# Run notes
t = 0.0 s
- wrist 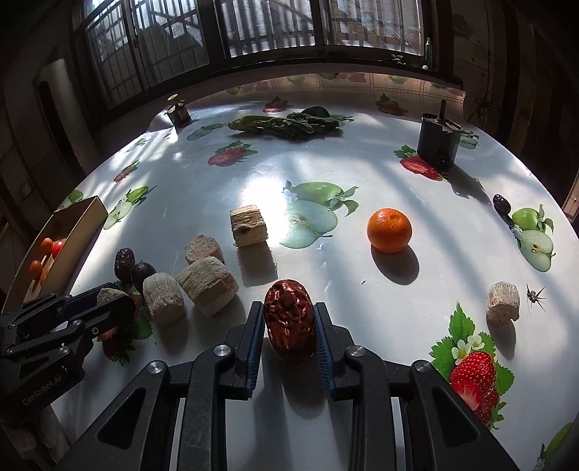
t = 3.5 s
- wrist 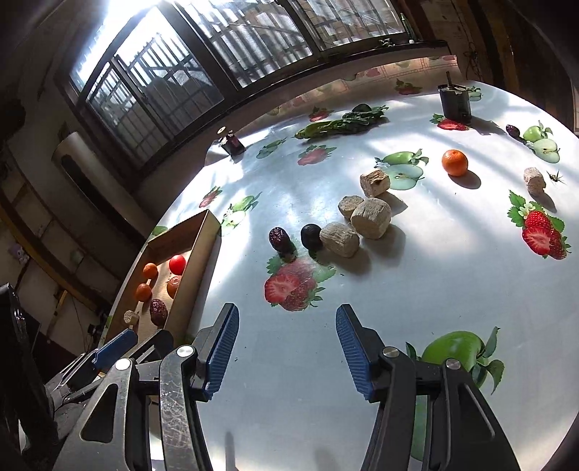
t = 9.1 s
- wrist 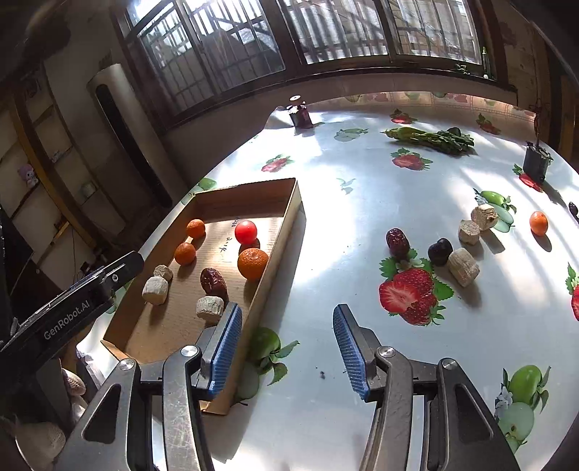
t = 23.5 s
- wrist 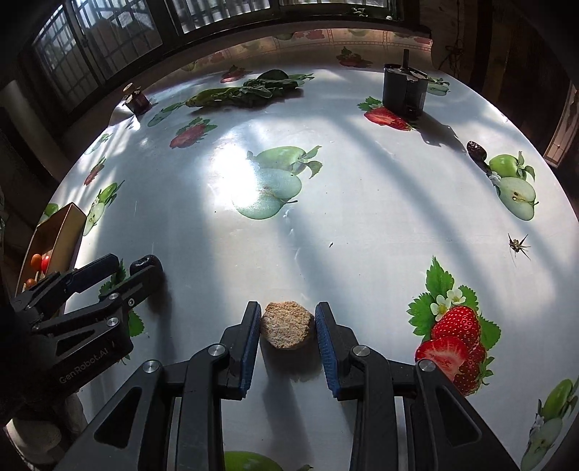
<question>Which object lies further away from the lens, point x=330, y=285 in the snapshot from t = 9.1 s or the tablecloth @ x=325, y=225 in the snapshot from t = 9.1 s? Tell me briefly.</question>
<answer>The tablecloth @ x=325, y=225 in the snapshot from t = 9.1 s.</answer>
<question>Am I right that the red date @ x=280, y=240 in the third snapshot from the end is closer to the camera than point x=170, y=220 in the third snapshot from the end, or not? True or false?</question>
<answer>true</answer>
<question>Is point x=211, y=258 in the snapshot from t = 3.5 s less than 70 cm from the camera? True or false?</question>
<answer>true</answer>
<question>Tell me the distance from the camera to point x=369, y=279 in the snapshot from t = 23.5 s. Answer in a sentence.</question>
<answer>It's 13 cm away.</answer>
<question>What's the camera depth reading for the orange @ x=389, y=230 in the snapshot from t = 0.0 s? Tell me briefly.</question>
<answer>Maybe 14 cm.</answer>
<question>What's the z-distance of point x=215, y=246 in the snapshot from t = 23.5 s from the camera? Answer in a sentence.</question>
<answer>I'd say 16 cm.</answer>
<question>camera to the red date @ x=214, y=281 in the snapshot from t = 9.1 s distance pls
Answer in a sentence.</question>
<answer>That's 23 cm.</answer>
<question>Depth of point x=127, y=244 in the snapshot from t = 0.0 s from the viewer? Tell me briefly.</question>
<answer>Maybe 20 cm.</answer>
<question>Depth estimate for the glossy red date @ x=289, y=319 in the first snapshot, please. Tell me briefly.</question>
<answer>Maybe 10 cm.</answer>
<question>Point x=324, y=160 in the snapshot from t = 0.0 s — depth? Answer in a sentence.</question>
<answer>I'd estimate 25 cm.</answer>
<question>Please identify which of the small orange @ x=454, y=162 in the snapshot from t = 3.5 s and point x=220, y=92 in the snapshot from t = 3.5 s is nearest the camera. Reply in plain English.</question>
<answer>The small orange @ x=454, y=162 in the snapshot from t = 3.5 s, I think.</answer>
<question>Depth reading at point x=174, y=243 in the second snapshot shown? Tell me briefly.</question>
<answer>Roughly 40 cm from the viewpoint.</answer>
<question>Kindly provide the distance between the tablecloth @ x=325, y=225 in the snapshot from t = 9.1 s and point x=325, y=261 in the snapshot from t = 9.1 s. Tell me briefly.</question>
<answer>Somewhere around 6 cm.</answer>
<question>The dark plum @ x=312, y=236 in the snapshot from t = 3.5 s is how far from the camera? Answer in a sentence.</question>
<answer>It's roughly 22 cm from the lens.</answer>
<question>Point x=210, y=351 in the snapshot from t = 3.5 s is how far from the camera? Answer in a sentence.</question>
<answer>It's 8 cm away.</answer>
